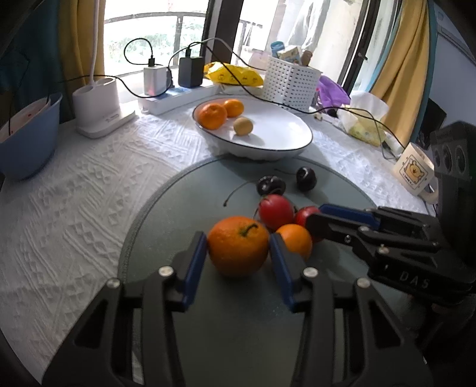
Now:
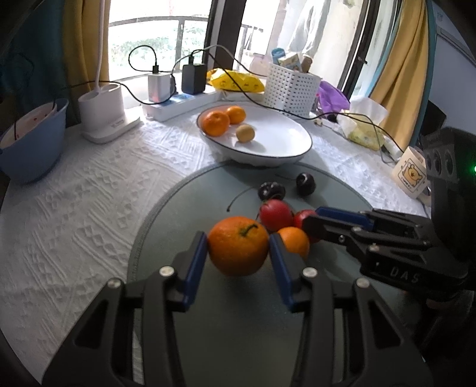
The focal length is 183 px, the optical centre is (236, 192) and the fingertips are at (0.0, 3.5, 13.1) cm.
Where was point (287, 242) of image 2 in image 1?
[288, 241]
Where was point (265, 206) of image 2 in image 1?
[265, 201]
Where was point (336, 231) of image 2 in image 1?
[342, 230]
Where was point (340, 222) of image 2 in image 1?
[346, 221]
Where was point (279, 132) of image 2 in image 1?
[279, 125]
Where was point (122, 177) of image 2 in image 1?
[115, 172]
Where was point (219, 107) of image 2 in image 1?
[216, 99]
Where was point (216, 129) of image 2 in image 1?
[213, 122]
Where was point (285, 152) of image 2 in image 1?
[285, 145]
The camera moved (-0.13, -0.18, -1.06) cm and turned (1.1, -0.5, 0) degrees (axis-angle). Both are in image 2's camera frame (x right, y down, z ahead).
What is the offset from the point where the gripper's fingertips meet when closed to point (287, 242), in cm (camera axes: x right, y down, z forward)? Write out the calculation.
Same point in image 1: (288, 241)
Lens distortion: small
Corrected for the turn = (288, 241) rotated by (-1.1, 0.5, 0) degrees = (290, 245)
Parallax in x = 290 - 287 = 3 px, too small to triangulate
Estimated depth ≈ 13.5 cm
Right of the camera ≈ 4.0 cm
Down from the camera ≈ 3.9 cm
From the fingertips = (right, down, depth) - fingertips = (4.0, 3.9, 13.5) - (0.0, 3.5, 13.1) = (4.0, 0.4, 0.4) cm
Would the fingertips close on that exact spot? maybe
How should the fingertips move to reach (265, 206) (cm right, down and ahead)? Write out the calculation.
Same point in image 1: (265, 201)
Lens distortion: small
Corrected for the turn = (265, 201) rotated by (-1.1, 0.5, 0) degrees = (267, 205)
Parallax in x = 267 - 265 = 2 px, too small to triangulate
Estimated depth ≈ 16.5 cm
Right of the camera = (x - centre x) × depth / focal length = (265 - 236) × 16.5 / 183 = 2.6 cm
Down from the camera = (y - centre y) × depth / focal length = (206 - 192) × 16.5 / 183 = 1.3 cm
From the fingertips = (right, down, depth) - fingertips = (2.6, 1.3, 16.5) - (0.0, 3.5, 13.1) = (2.6, -2.2, 3.4) cm
Would the fingertips close on that exact spot? no
